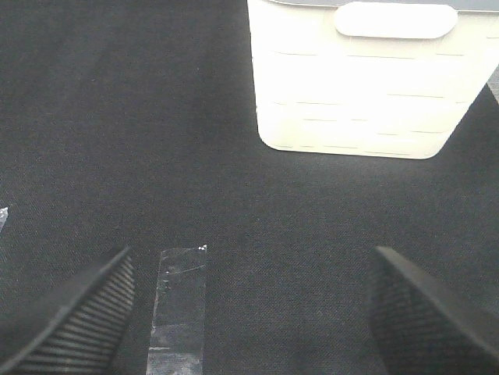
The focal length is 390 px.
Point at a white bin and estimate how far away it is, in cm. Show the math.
Position in the image: (359, 94)
Edge pixels: (253, 79), (488, 79)
Span in the image = 488 - 253 = 235 px
True span ≈ 19.9 cm
Depth = focal length * true span / span in the image = 390 * 19.9 / 235 = 33.0 cm
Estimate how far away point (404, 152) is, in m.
0.419
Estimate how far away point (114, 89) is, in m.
0.493
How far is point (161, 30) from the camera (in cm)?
56.8
